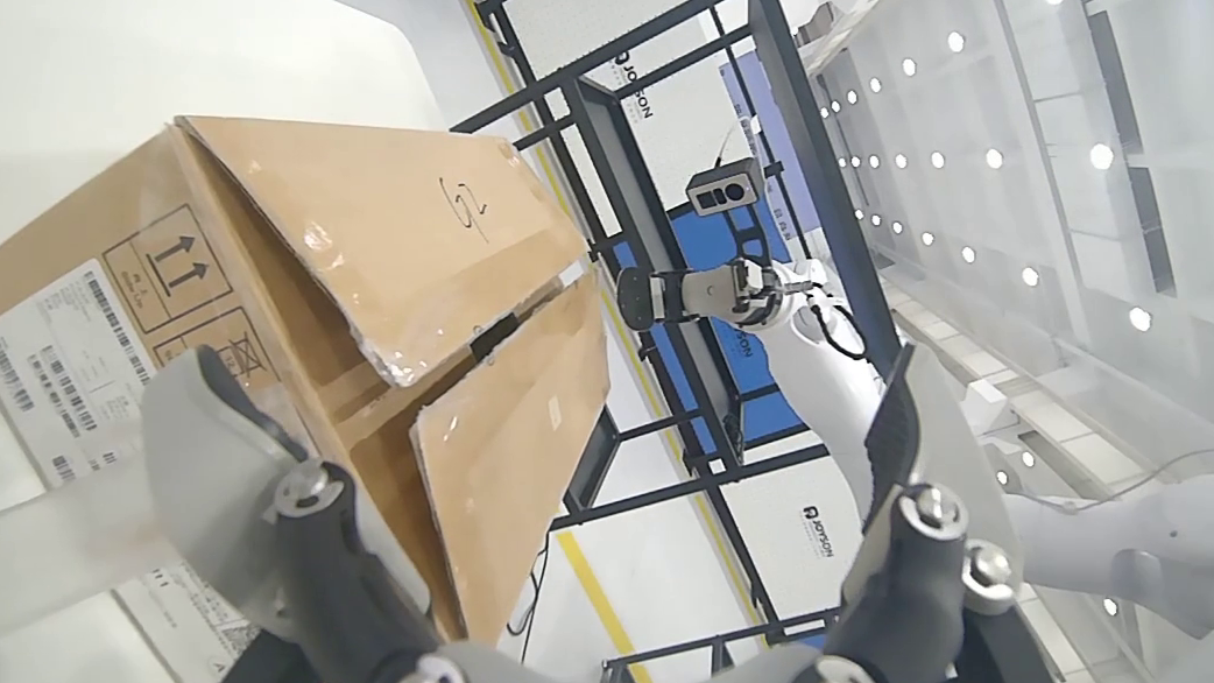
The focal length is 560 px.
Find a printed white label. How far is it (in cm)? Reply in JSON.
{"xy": [66, 361], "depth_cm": 19.6}
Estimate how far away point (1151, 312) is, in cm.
435.5
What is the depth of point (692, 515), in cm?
316.2
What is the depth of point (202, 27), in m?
0.40
